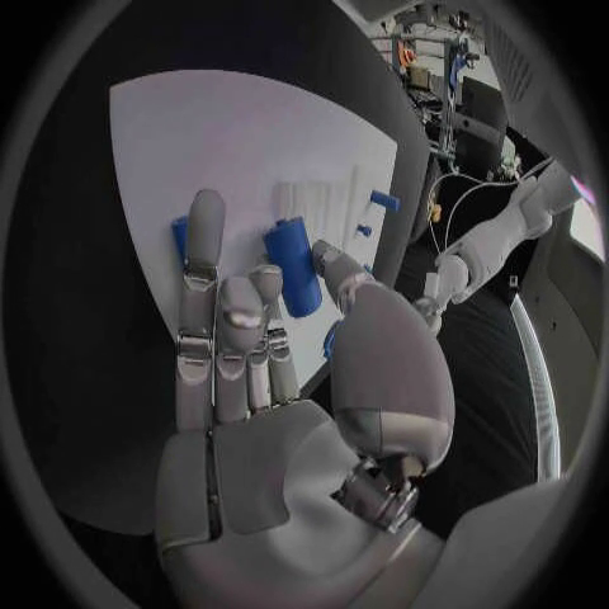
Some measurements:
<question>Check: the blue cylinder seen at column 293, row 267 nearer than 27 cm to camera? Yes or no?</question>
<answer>Yes.</answer>
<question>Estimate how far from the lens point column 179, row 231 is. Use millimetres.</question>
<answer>It's about 80 mm away.</answer>
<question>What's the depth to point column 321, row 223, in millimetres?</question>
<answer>Looks like 185 mm.</answer>
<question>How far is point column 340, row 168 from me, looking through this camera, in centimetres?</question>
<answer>Estimated at 16.8 cm.</answer>
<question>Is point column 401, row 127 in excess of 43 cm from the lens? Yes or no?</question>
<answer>No.</answer>
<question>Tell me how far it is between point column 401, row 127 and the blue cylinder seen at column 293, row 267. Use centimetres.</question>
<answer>Best guess: 34.7 cm.</answer>
